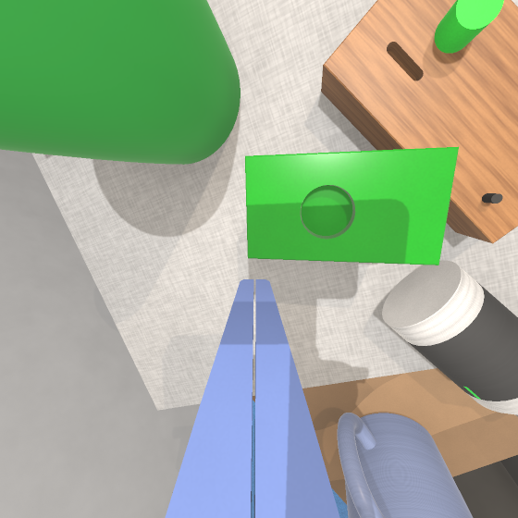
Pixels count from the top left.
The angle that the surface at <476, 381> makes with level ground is 32°.
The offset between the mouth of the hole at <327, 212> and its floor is 0.7 centimeters.
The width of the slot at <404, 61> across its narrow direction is 0.5 centimeters.
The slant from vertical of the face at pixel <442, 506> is 1°.
